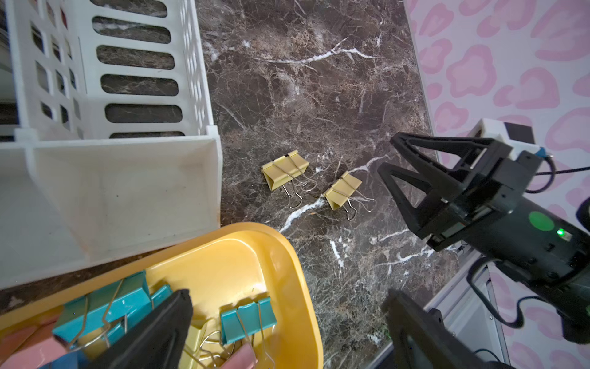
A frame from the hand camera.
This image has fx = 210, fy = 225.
**Given the spot at [273, 38] and the spot at [385, 117], return the one closer to the camera.**
The spot at [273, 38], it seems.

**How far away does the spot at [399, 271] sit from the point where this was shot, in metres?**
It's 0.329 metres away.

**Distance of the spot at [529, 93] from camera < 0.8 metres?**
yes

**Quick one: how much further out is the spot at [410, 29] than the spot at [256, 102], in metres?**
The spot at [410, 29] is 0.168 metres farther back.

**does the camera sit more than 0.3 metres from the spot at [174, 203]**
no

**How far is the spot at [273, 38] to the spot at [410, 29], in metres?**
My estimate is 0.323 metres.

